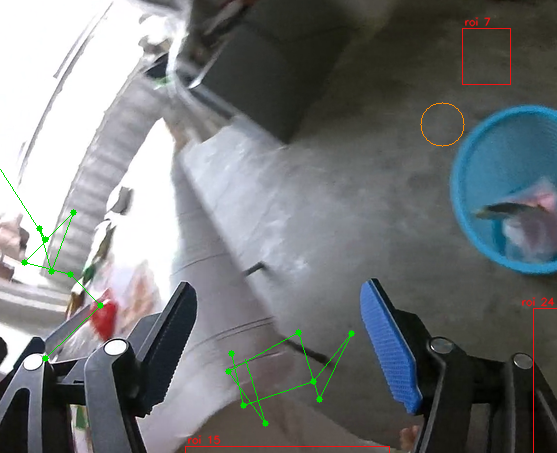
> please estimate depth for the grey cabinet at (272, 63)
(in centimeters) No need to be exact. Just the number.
91
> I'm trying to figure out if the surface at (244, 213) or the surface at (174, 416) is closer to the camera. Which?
surface at (174, 416)
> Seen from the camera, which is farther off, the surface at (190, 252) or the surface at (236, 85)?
surface at (236, 85)
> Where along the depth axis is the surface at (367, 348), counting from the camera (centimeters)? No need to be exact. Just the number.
60
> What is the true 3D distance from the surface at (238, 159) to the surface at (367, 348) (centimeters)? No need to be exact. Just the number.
98
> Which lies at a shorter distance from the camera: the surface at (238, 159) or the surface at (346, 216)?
surface at (346, 216)
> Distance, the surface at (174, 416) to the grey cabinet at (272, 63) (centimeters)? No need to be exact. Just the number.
101
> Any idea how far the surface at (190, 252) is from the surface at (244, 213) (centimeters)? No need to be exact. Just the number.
84
